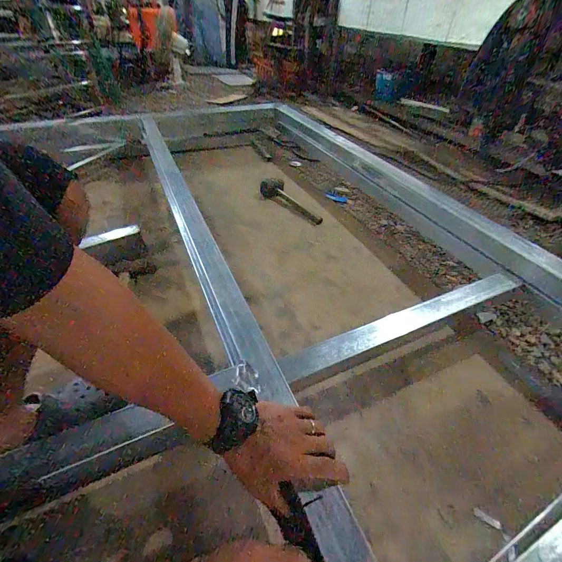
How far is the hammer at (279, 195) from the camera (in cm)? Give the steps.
Opposite edges: (259, 185), (322, 218)
True size across the line of sight: about 28.6 cm
Size in the image = sqrt((322 - 259)^2 + (218 - 185)^2) = 71 px
Focal length: about 300 px
Depth = focal length * true size / size in the image = 300 * 28.6 / 71 = 120.8 cm
